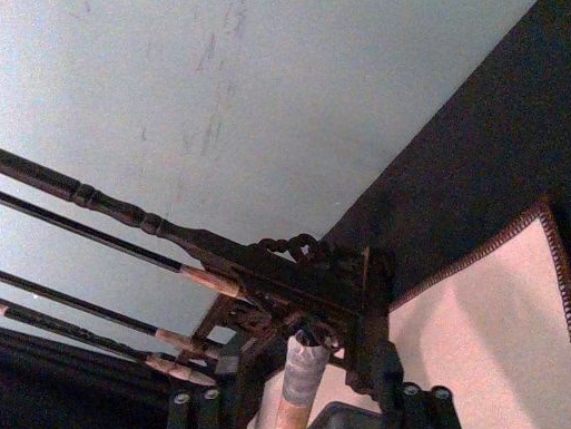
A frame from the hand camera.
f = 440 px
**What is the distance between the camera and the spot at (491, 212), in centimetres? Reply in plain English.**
I'd estimate 23.2 centimetres.

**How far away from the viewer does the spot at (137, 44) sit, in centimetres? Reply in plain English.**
Around 35.4 centimetres.

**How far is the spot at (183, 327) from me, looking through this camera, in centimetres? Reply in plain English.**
Close to 83.9 centimetres.

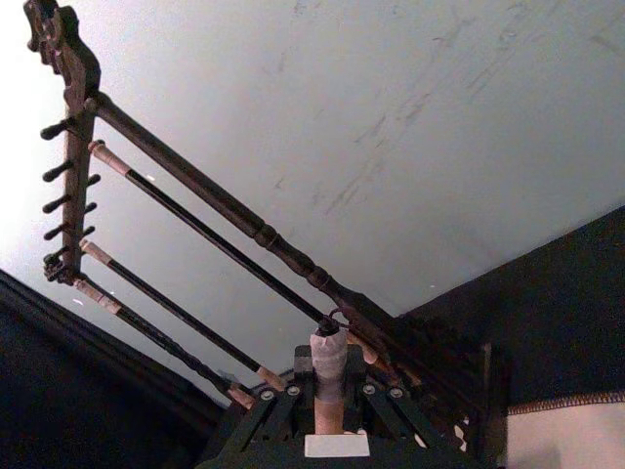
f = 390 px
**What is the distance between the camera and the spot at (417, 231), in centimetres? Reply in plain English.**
I'd estimate 39.4 centimetres.

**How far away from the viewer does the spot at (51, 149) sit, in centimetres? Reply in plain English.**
Around 55.5 centimetres.

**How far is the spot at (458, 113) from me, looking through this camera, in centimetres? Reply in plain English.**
Close to 30.0 centimetres.

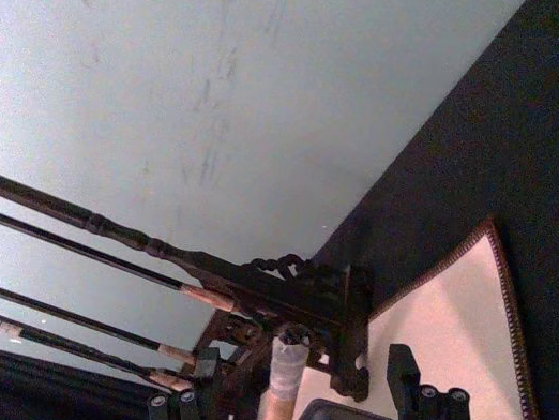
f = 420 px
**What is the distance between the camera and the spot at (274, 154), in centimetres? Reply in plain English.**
I'd estimate 42.0 centimetres.

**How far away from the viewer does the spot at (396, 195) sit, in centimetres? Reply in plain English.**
Around 35.3 centimetres.

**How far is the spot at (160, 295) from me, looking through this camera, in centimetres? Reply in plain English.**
Close to 68.7 centimetres.

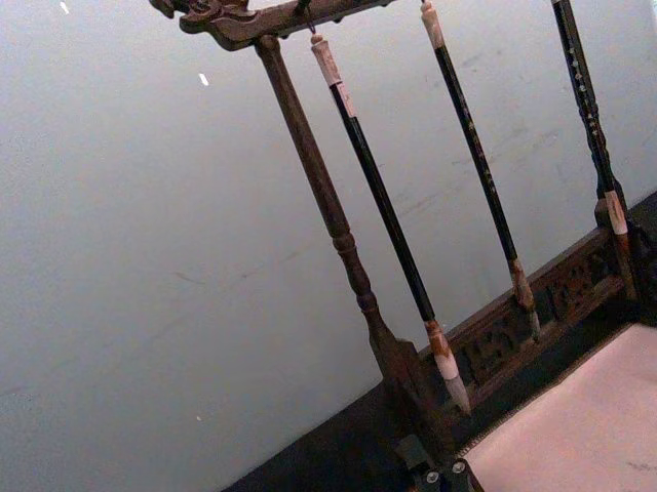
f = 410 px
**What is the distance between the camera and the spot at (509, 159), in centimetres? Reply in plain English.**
I'd estimate 46.8 centimetres.

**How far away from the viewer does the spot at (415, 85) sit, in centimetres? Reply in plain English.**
Around 41.1 centimetres.

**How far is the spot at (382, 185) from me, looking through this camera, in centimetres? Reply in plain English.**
Close to 23.1 centimetres.

